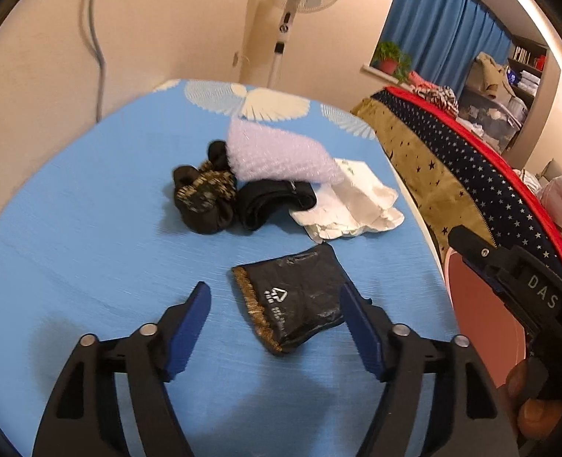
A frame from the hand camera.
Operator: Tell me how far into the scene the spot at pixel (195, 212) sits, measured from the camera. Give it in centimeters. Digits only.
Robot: 15.3
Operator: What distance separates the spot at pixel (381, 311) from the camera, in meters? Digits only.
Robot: 0.085
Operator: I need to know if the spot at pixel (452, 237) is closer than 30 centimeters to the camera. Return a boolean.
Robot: true
